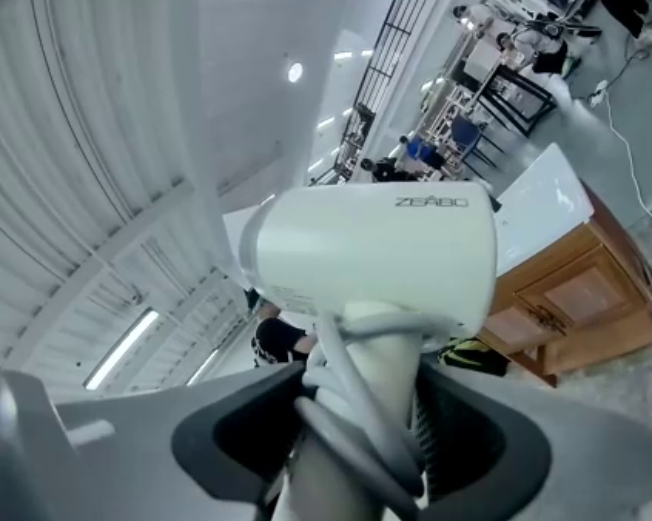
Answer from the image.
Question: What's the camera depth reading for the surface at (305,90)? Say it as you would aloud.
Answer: Six hundred twenty-seven centimetres.

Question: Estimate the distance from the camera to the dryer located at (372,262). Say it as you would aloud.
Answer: Ten centimetres.

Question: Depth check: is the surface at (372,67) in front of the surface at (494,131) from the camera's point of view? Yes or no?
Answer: No.

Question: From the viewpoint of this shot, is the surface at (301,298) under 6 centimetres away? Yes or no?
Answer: No.

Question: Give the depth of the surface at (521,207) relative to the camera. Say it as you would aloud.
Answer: Fifty-five centimetres.

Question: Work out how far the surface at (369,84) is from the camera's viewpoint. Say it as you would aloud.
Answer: Five hundred fifty-two centimetres.

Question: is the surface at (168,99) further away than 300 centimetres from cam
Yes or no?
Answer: No.

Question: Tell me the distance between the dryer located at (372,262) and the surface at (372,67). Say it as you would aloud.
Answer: Seven hundred twenty-seven centimetres.

